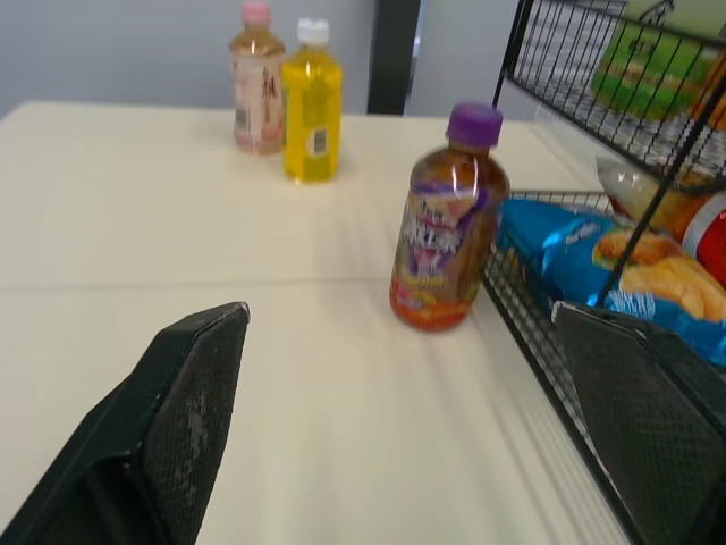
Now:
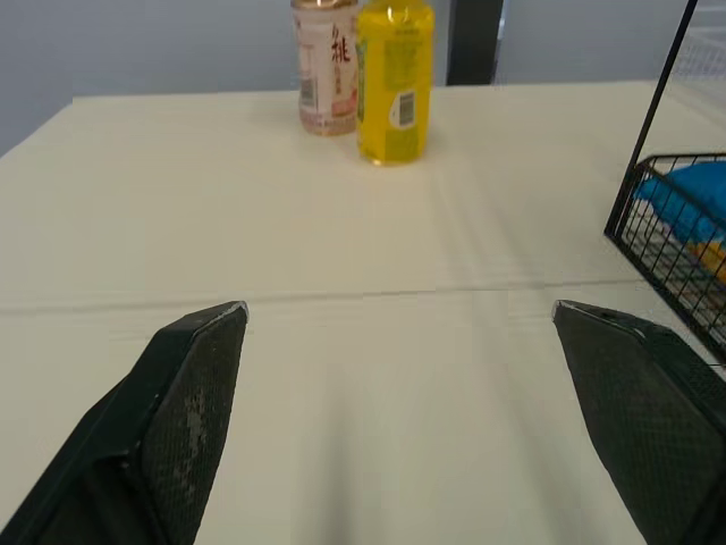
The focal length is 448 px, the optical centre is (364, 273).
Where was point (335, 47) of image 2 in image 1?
[265, 85]
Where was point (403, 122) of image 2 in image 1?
[317, 151]
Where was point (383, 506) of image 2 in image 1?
[283, 413]
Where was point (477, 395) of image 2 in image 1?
[350, 349]
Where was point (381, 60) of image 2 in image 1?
[300, 104]
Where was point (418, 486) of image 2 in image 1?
[306, 402]
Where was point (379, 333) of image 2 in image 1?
[288, 310]
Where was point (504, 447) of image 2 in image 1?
[363, 379]
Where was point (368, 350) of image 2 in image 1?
[280, 321]
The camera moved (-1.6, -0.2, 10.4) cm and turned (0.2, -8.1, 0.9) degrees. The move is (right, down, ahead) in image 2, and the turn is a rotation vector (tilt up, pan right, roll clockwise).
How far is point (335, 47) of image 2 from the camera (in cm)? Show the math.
Match in image 1: (265, 85)
Lens distortion: small
Corrected for the turn = (265, 85) rotated by (-0.2, 8.1, -0.9) degrees = (327, 92)
Disparity in y = 92 - 47 = 45 px
Pixels from centre = 92 - 273 = -181 px
Depth = (focal length * move down - pixels from centre * move ahead) / disparity = (448 * (-0.2) - (-181) * 10.4) / 45 = (-89.6 - (-1882.4)) / 45 = 1792.8 / 45 = 39.8 cm
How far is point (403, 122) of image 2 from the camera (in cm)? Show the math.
Match in image 1: (317, 151)
Lens distortion: small
Corrected for the turn = (317, 151) rotated by (-0.2, 8.1, -0.9) degrees = (379, 154)
Disparity in y = 154 - 122 = 32 px
Pixels from centre = 154 - 273 = -119 px
Depth = (focal length * move down - pixels from centre * move ahead) / disparity = (448 * (-0.2) - (-119) * 10.4) / 32 = (-89.6 - (-1237.6)) / 32 = 1148 / 32 = 35.9 cm
